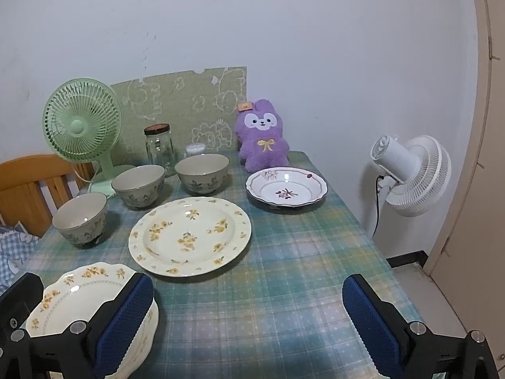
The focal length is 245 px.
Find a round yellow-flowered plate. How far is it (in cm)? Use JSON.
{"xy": [189, 235], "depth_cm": 42.8}
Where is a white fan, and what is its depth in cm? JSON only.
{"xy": [414, 174], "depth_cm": 64.0}
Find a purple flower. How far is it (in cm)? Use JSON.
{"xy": [286, 193], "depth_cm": 54.4}
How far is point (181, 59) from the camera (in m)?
0.61
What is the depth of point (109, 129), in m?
0.49
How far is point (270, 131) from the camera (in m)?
0.64
